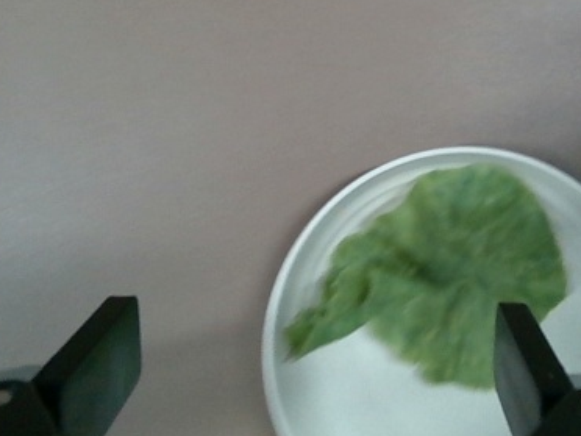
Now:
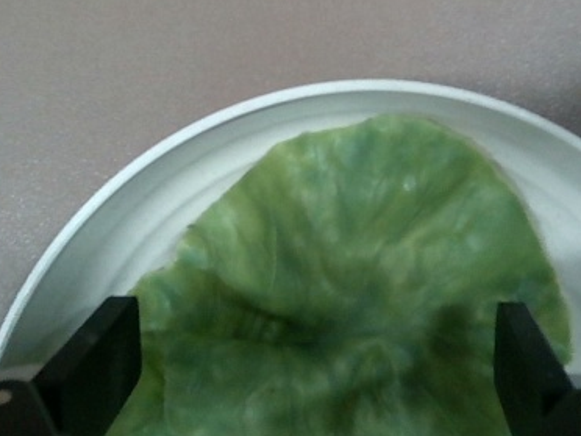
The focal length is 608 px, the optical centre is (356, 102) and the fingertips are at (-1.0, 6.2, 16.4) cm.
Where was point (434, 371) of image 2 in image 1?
[497, 296]
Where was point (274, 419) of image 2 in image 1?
[417, 315]
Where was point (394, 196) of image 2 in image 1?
[481, 206]
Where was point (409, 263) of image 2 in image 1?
[485, 241]
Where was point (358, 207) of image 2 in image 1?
[461, 210]
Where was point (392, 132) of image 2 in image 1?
[483, 173]
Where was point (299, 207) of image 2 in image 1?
[431, 208]
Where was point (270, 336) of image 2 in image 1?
[411, 273]
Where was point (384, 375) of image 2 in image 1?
[471, 297]
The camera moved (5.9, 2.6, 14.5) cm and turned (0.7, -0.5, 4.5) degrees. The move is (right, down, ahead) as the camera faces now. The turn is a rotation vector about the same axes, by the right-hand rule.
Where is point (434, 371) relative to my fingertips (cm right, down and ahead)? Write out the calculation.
Match in image 1: (497, 296)
Lens distortion: small
With the camera's turn undone = (497, 296) rotated by (-0.7, 0.5, -4.5) degrees = (518, 293)
Disparity in x = 518 − 434 = 84 px
Pixels from centre = 518 − 356 = 162 px
Depth = (focal length × move right − pixels from centre × move ahead) ÷ disparity = (608 × 5.9 − 162 × 14.5) ÷ 84 = (3587.2 − 2349) ÷ 84 = 1238.2 ÷ 84 = 14.7 cm
Right of the camera = (x − centre x) × depth ÷ focal length = (434 − 356) × 14.7 ÷ 608 = 1.9 cm
Down from the camera = (y − centre y) × depth ÷ focal length = (371 − 102) × 14.7 ÷ 608 = 6.5 cm
Offset = (right, down, depth) − fingertips = (1.9, 6.5, 14.7) − (-1.0, 6.2, 16.4) = (2.9, 0.3, -1.7) cm
If I closed now, would that point be between the fingertips? maybe
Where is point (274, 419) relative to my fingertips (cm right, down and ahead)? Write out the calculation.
Match in image 1: (417, 315)
Lens distortion: small
With the camera's turn undone = (417, 315) rotated by (-0.7, 0.5, -4.5) degrees = (440, 318)
Disparity in x = 440 − 274 = 166 px
Pixels from centre = 440 − 356 = 84 px
Depth = (focal length × move right − pixels from centre × move ahead) ÷ disparity = (608 × 5.9 − 84 × 14.5) ÷ 166 = (3587.2 − 1218) ÷ 166 = 2369.2 ÷ 166 = 14.3 cm
Right of the camera = (x − centre x) × depth ÷ focal length = (274 − 356) × 14.3 ÷ 608 = -1.9 cm
Down from the camera = (y − centre y) × depth ÷ focal length = (419 − 102) × 14.3 ÷ 608 = 7.5 cm
Offset = (right, down, depth) − fingertips = (-1.9, 7.5, 14.3) − (-1.0, 6.2, 16.4) = (-0.9, 1.3, -2.1) cm
If I closed now, would that point be between the fingertips? maybe
